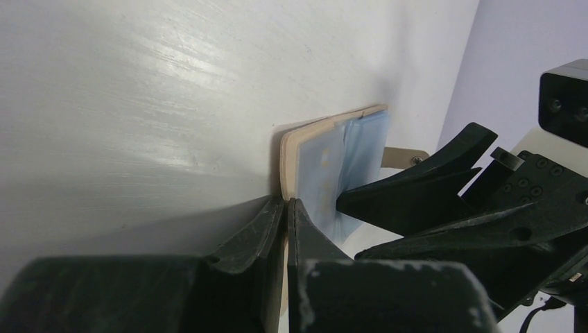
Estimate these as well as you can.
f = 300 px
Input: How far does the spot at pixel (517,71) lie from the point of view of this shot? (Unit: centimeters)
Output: 65.2 centimeters
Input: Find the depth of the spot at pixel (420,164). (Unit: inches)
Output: 8.7 inches
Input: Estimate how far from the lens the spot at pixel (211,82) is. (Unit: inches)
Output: 3.8 inches
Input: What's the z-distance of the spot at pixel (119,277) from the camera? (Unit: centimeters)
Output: 3.2 centimeters
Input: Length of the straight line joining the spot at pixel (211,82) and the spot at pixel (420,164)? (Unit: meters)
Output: 0.174 meters
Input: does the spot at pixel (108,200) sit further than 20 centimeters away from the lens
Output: nope
